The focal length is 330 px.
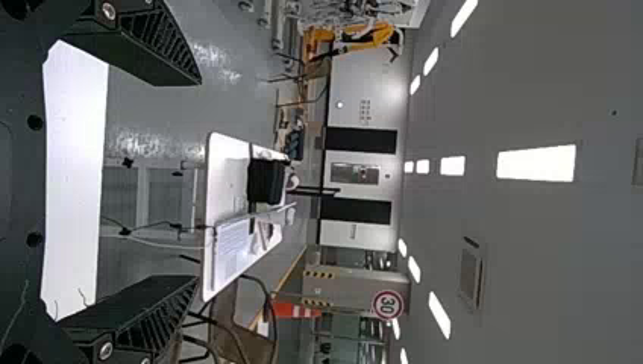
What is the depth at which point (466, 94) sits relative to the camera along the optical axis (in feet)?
16.11

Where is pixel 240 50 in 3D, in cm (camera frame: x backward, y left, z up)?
(-316.3, 78.9, 125.9)

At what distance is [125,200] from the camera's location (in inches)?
67.53

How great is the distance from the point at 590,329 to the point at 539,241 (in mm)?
769

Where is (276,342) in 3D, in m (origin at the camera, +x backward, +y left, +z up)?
(-2.226, 0.308, -1.100)

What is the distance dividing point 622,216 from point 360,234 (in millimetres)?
8575

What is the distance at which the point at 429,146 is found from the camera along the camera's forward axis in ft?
23.19

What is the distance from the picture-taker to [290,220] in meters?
1.63

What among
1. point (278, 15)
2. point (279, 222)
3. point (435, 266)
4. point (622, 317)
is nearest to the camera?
point (279, 222)

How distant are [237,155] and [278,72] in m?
3.52

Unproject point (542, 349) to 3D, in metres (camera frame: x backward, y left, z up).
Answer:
(-2.551, -1.728, -1.328)

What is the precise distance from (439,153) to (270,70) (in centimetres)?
366.3

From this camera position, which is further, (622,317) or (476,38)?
(476,38)

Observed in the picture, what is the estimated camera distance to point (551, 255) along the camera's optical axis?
251.1cm

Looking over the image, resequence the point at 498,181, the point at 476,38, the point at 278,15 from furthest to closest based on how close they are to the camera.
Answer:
the point at 476,38 > the point at 278,15 > the point at 498,181

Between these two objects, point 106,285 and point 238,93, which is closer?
point 106,285

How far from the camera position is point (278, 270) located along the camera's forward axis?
6.09 meters

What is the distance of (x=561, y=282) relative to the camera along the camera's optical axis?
2.37 metres

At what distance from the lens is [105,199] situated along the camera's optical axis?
62.45 inches

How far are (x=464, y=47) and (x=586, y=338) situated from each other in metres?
4.40

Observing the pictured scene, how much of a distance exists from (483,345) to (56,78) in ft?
14.13

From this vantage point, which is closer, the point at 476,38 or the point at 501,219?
the point at 501,219

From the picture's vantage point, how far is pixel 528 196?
2.92 m
